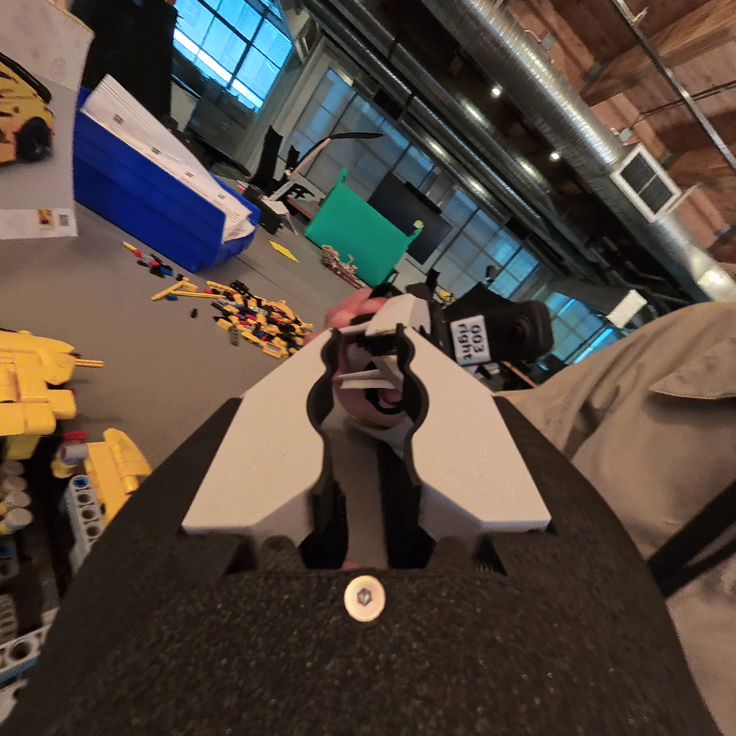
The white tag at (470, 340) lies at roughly 29.1 cm from the camera.
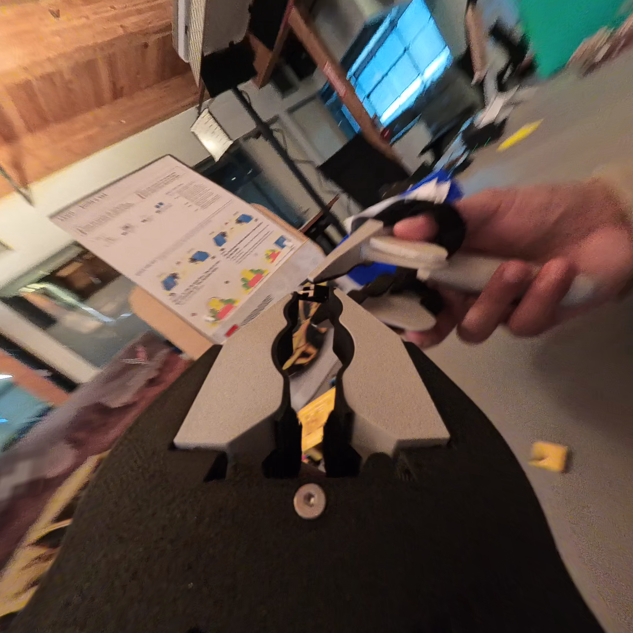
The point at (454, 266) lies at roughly 18.0 cm from the camera.
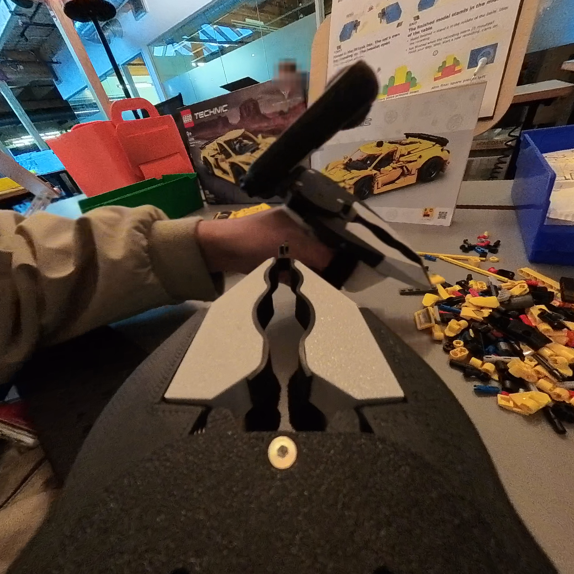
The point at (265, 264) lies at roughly 12.3 cm from the camera.
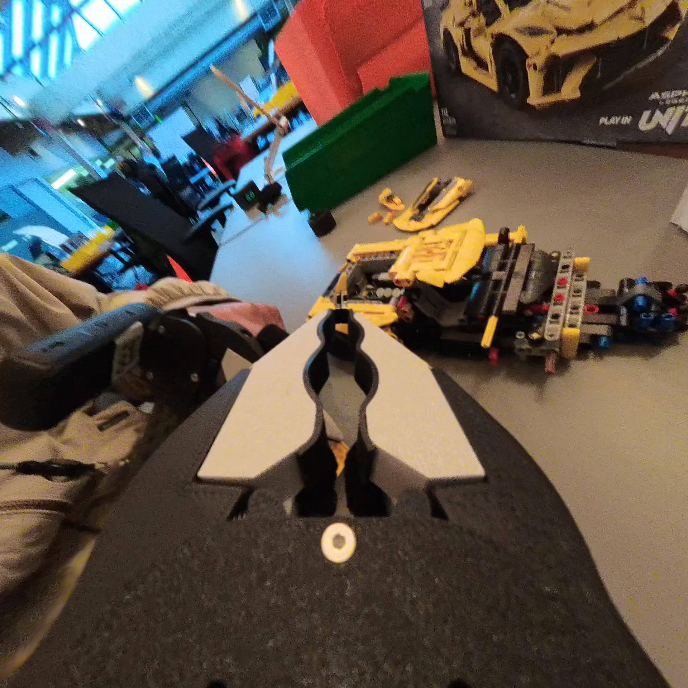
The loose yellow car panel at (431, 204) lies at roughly 37.1 cm from the camera.
